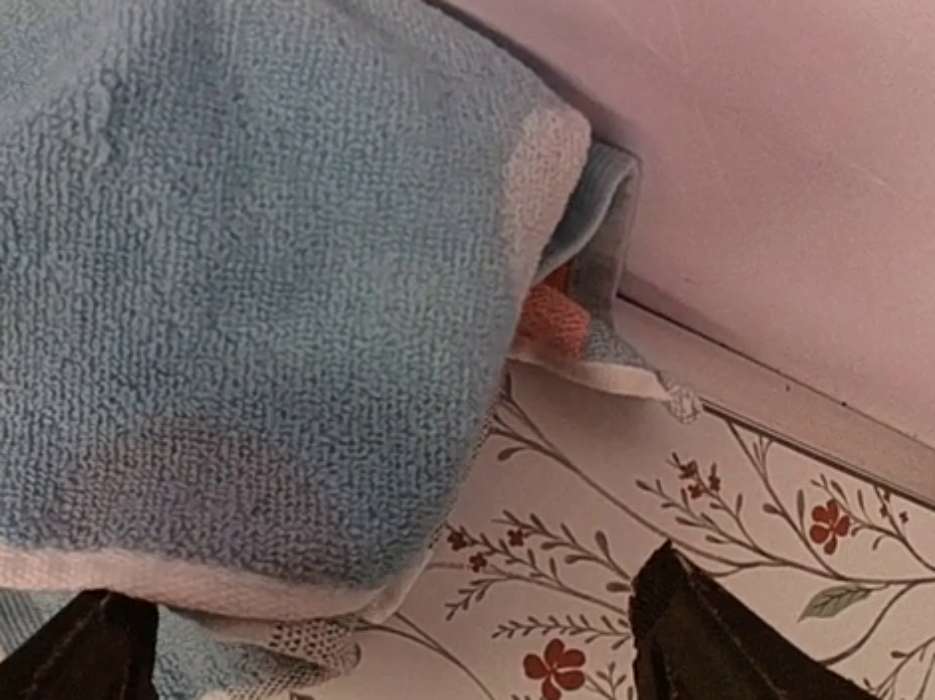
What three-part shift, in the hand's frame, reaches the light blue towel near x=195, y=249? Give it in centimetres. Round it. Format: JSON Count right and up and forward as positive. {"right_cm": -3, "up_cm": 5, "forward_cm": 2}
